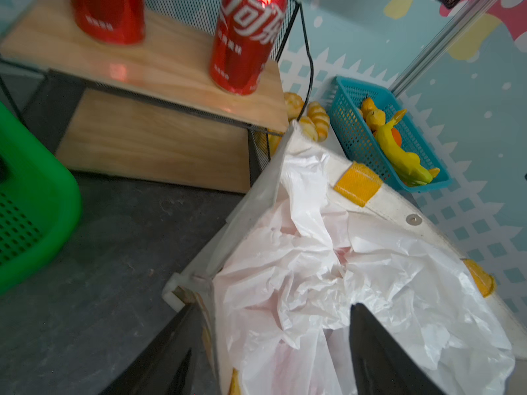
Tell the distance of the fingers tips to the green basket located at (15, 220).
roughly 354 mm
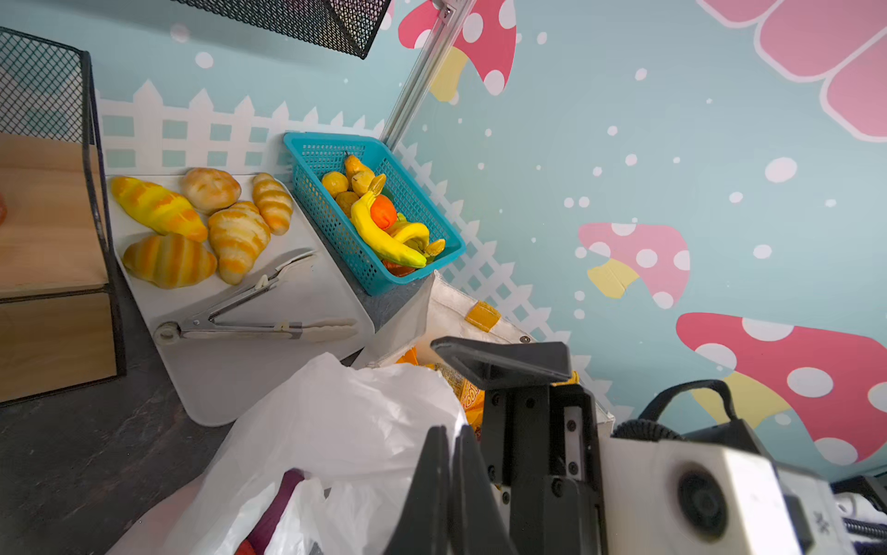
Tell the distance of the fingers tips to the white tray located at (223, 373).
roughly 413 mm
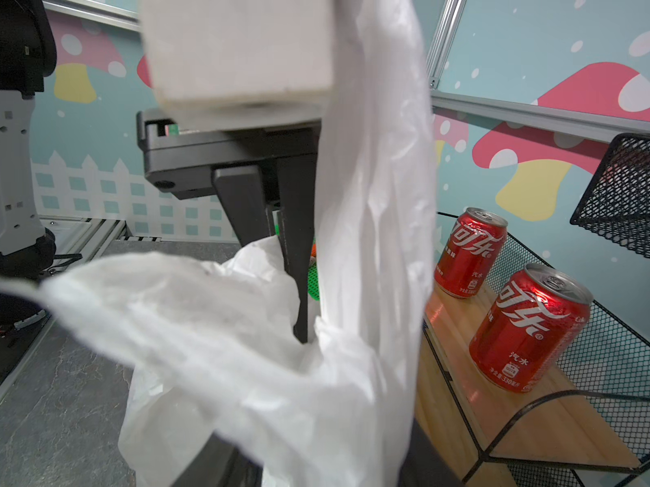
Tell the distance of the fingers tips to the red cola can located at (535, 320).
roughly 245 mm
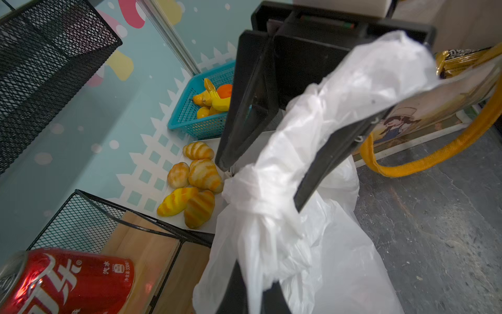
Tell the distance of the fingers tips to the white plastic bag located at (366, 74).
roughly 95 mm
